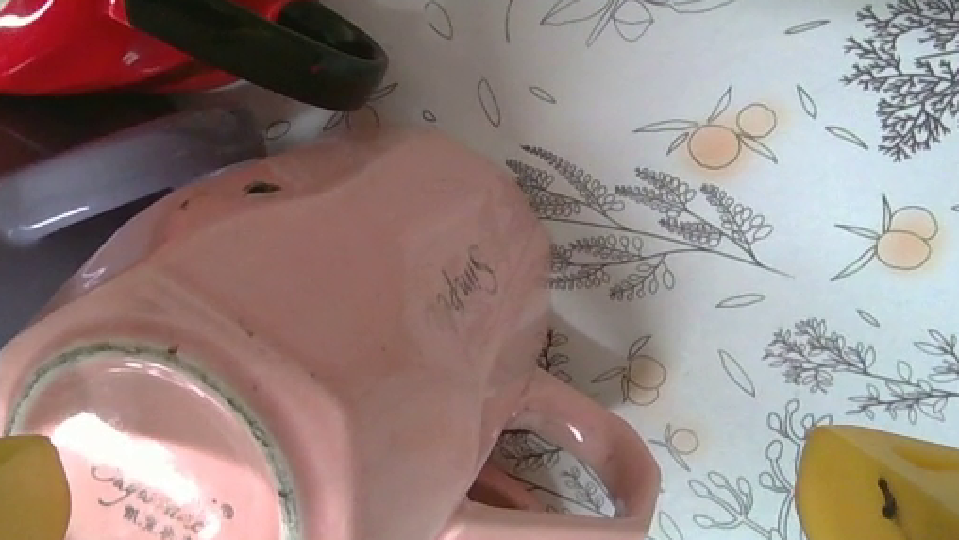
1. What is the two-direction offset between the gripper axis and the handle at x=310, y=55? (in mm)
Left by 23 mm, then up by 33 mm.
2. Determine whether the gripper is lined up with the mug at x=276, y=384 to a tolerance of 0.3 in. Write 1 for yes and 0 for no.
0
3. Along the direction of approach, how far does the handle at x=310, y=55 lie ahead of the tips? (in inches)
3.0 in.
